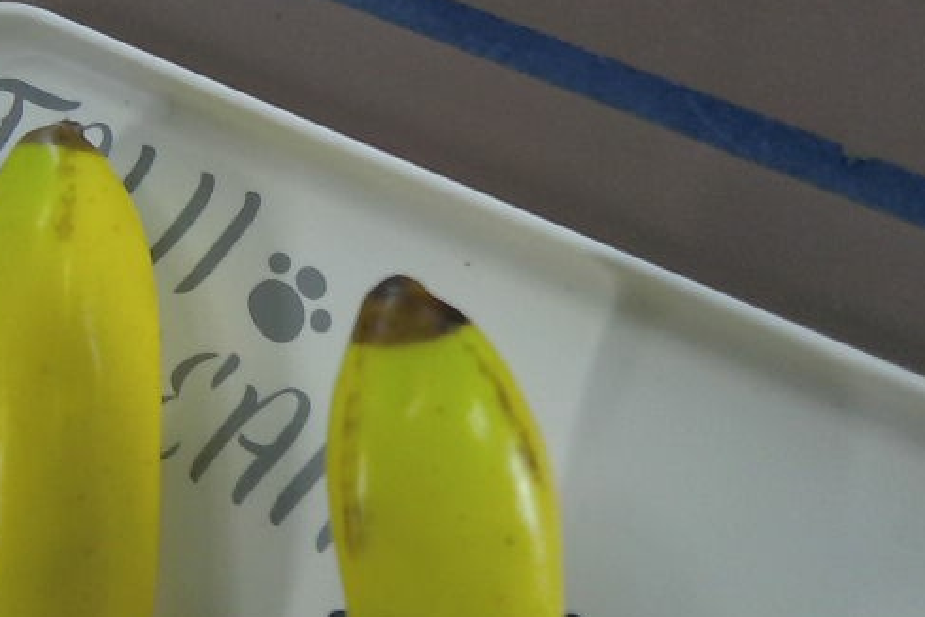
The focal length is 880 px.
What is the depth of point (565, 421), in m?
0.182
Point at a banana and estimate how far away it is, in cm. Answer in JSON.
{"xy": [442, 500], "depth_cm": 12.9}
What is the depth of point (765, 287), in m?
0.178
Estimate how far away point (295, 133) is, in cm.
19.4
